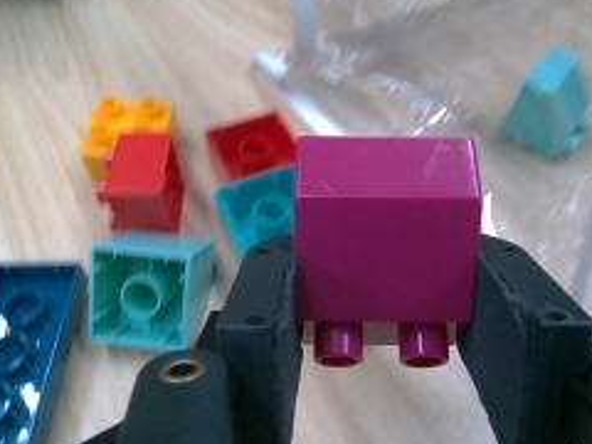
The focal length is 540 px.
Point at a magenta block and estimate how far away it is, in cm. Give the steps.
Location: (386, 191)
Opposite edges: (294, 229), (479, 232)
Span in the image = sqrt((479 - 294)^2 + (232 - 229)^2) = 185 px
Physical span: about 3.2 cm
Depth = focal length * physical span / span in the image = 540 * 3.2 / 185 = 9.3 cm
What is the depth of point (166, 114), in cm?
22.0
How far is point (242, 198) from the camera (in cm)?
19.4
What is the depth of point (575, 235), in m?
0.217
